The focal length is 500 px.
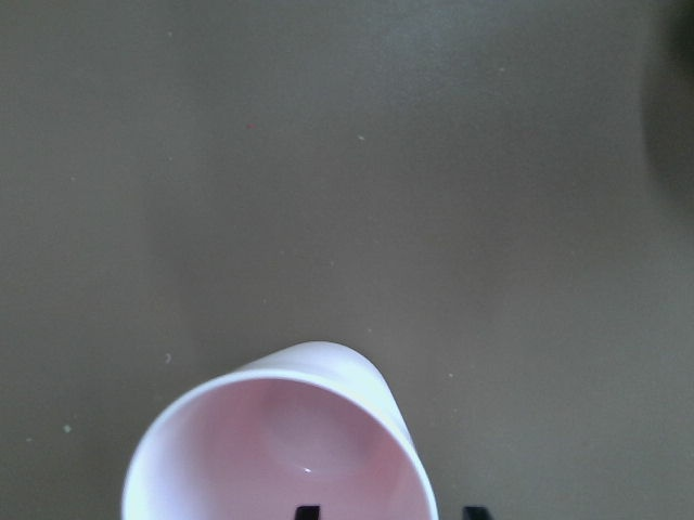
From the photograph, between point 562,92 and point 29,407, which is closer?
point 562,92

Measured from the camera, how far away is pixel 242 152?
20.1 centimetres

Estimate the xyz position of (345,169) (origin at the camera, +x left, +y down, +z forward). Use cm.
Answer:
(0.1, -3.5, 19.8)

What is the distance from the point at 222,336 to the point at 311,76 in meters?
0.110

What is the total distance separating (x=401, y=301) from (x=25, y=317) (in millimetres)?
159

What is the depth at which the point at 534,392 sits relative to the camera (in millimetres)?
195

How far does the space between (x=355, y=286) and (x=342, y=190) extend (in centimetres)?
3.9

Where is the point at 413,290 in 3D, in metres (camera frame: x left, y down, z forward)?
(-0.026, 0.013, 0.198)

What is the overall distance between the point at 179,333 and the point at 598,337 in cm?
16.6

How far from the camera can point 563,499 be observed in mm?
196

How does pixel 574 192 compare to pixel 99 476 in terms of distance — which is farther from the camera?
pixel 99 476

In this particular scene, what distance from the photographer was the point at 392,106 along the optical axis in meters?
0.196

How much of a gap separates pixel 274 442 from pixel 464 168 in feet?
0.434

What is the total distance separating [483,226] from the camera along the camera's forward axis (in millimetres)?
195

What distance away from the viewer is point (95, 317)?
21.0cm

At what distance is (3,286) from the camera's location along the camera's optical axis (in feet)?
0.698

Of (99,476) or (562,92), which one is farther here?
(99,476)

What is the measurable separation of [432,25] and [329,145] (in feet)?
0.199

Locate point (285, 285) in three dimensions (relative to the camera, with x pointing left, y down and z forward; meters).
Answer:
(0.025, 0.011, 0.202)

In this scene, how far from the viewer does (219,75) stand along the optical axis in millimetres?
201

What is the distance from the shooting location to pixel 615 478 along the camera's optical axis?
0.194 m
